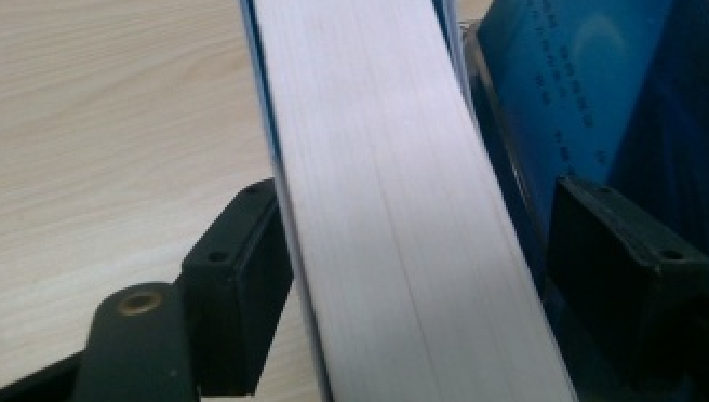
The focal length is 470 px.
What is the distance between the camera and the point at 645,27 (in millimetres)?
103

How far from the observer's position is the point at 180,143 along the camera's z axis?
0.314m

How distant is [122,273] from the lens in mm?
293

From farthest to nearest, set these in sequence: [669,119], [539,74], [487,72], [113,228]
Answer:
[113,228], [487,72], [539,74], [669,119]

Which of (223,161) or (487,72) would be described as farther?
(223,161)

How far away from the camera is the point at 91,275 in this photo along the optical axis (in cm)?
29.2

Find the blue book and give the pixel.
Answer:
[396,189]

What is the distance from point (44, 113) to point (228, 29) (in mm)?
131

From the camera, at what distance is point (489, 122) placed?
0.626 feet

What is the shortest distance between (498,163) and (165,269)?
8.39 inches

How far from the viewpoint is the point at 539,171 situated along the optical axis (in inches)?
6.47

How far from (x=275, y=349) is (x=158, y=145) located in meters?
0.151

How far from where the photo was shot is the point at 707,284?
65 millimetres

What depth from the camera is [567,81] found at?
136 mm

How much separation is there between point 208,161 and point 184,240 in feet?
0.177

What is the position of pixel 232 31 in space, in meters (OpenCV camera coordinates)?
(-0.087, -0.122, 0.335)

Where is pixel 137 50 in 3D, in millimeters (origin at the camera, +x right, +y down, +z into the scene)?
(-149, -103, 324)

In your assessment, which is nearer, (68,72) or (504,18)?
(504,18)
